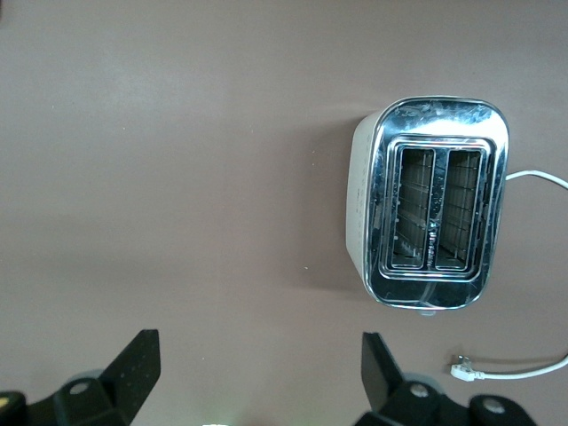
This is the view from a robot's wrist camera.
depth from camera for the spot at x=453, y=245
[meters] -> ~0.433 meters
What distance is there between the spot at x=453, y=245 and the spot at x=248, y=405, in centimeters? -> ~47.8 centimeters
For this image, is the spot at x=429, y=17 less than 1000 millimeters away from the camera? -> yes
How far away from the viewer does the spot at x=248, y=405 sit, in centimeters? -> ~64.5 centimeters
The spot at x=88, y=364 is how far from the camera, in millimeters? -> ~638 millimeters
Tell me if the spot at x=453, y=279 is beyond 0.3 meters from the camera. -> yes
